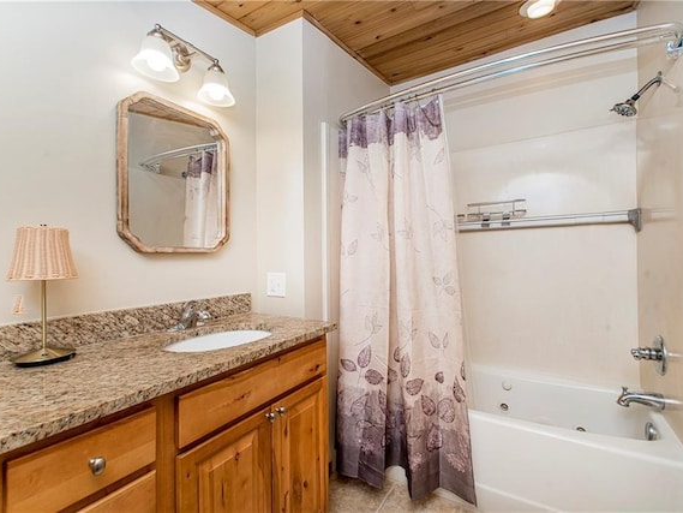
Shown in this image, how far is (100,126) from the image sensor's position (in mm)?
1218

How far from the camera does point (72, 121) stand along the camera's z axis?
1147 millimetres

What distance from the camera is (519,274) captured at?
6.70 ft

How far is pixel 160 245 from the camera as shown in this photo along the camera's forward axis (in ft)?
4.56

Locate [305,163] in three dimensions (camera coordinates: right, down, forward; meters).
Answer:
(-0.19, -0.49, 1.69)

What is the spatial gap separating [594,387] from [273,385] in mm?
1817

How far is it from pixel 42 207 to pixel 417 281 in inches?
59.4

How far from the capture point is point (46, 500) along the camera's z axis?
2.07ft

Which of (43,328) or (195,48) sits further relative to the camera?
(195,48)

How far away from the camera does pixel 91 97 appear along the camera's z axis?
119cm

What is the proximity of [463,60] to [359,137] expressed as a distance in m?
1.15

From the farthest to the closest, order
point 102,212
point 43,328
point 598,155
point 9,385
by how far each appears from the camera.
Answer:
point 598,155
point 102,212
point 43,328
point 9,385

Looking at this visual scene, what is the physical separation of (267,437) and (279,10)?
6.48 feet

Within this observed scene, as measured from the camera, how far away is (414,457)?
152cm

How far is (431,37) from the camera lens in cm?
193

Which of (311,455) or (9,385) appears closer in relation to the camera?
(9,385)

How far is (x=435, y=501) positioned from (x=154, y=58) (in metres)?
2.35

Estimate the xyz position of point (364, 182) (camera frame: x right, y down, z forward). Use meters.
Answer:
(0.13, -0.40, 1.72)

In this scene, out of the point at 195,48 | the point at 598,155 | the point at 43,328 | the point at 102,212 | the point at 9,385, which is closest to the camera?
the point at 9,385

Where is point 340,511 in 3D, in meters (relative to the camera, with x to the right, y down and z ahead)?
(0.00, 1.24, 1.55)

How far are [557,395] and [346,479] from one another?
132 cm

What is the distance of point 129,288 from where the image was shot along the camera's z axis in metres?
1.30

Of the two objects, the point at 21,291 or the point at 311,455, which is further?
the point at 311,455
